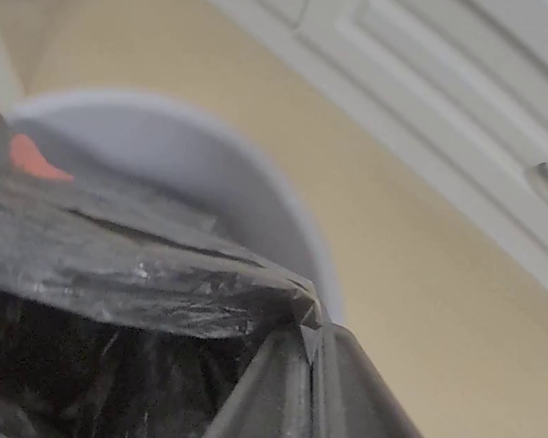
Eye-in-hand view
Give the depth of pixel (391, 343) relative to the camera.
42.2cm

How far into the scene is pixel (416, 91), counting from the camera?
39.3cm

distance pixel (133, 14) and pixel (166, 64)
12.0cm

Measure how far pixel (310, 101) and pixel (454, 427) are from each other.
48.3cm

